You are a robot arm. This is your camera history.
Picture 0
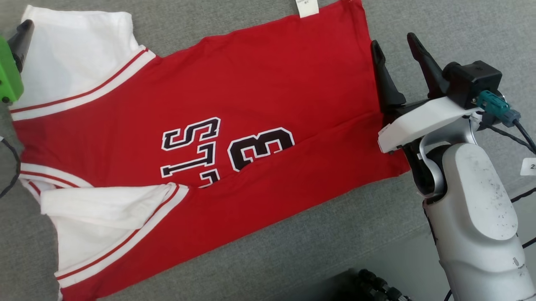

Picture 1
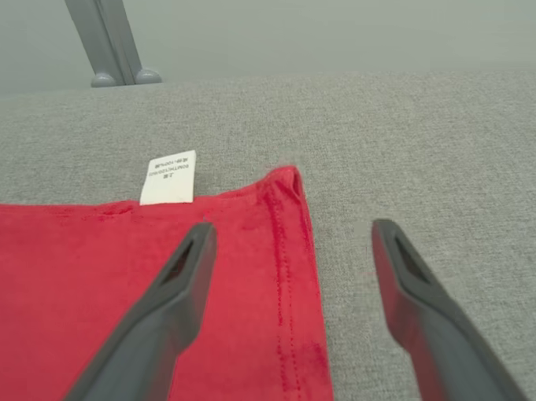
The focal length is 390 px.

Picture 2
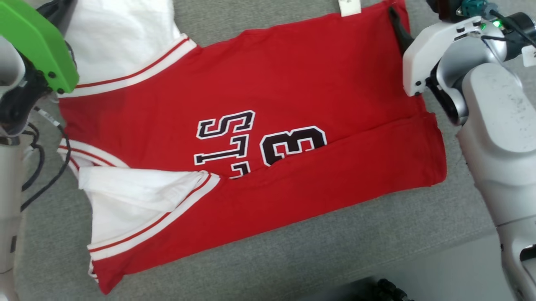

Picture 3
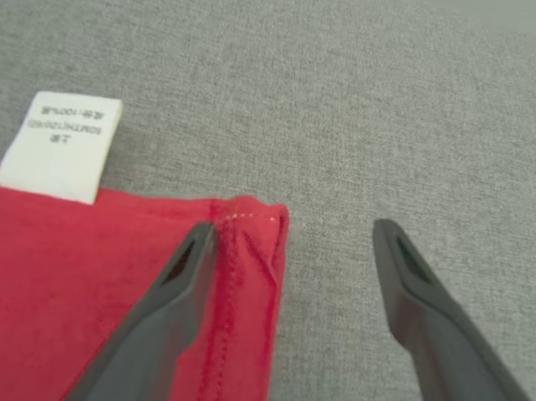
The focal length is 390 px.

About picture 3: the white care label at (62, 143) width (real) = 2.6 cm
